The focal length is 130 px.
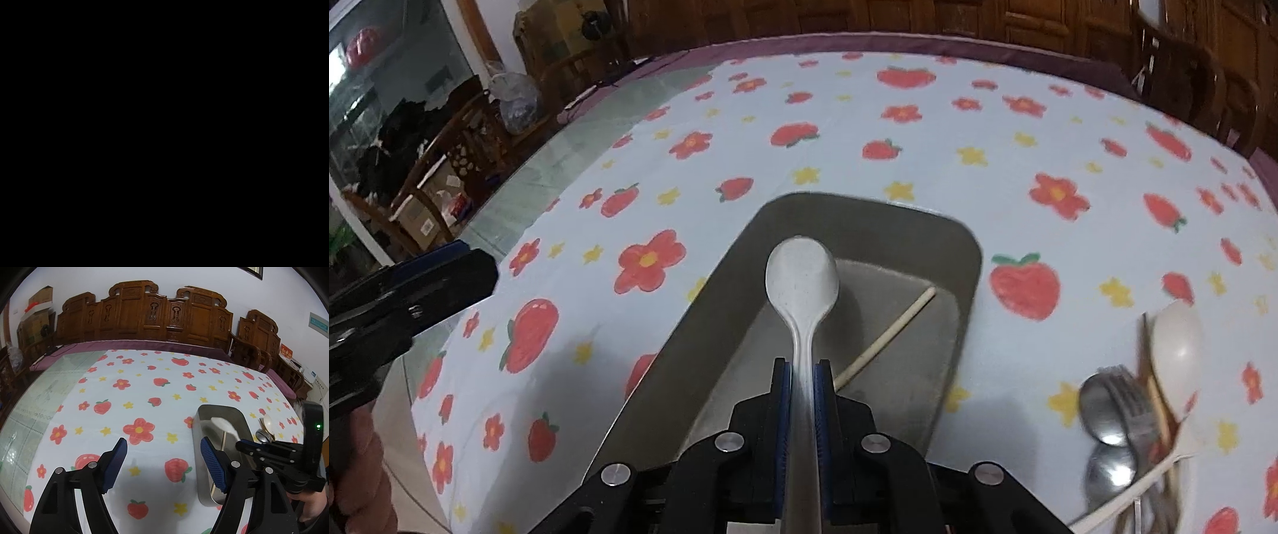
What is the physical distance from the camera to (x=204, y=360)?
590 mm

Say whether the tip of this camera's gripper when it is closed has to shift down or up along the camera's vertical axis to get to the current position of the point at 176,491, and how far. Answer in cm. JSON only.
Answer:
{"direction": "down", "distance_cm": 11.5}

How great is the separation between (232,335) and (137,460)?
51.52 inches

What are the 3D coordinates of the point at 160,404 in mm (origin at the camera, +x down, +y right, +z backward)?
(-7, -10, -336)

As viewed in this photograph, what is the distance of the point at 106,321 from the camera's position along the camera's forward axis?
3.295ft

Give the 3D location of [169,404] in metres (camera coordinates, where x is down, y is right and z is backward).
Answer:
(-0.008, 0.012, -0.341)

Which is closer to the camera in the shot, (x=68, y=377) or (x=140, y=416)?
(x=140, y=416)

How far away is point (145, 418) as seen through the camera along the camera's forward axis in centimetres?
29.9

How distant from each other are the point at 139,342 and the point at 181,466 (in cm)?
109.6

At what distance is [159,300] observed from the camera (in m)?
0.911

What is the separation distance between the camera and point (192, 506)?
0.166 m

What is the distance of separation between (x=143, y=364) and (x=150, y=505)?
473 millimetres

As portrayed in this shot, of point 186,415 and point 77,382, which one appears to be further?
point 77,382

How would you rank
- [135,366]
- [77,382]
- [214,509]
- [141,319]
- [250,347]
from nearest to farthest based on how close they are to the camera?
[214,509] < [77,382] < [135,366] < [250,347] < [141,319]

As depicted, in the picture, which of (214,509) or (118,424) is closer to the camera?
(214,509)

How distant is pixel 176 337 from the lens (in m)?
1.105

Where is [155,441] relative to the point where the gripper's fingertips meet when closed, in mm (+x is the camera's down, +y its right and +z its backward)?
(38, -18, -126)

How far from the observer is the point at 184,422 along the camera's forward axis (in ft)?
0.983

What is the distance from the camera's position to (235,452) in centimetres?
24.1

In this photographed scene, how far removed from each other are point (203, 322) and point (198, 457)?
1.268m

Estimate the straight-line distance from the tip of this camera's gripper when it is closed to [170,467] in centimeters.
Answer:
12.0

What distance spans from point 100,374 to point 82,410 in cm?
18.3

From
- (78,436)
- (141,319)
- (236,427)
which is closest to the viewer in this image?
(78,436)

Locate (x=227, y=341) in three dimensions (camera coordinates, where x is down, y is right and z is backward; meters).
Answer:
(-0.688, 0.667, -1.081)

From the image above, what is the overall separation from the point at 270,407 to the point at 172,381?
1.370ft

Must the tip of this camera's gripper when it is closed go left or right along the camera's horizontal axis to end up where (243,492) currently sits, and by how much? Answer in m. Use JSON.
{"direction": "right", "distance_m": 0.045}

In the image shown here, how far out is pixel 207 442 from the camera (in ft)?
0.352
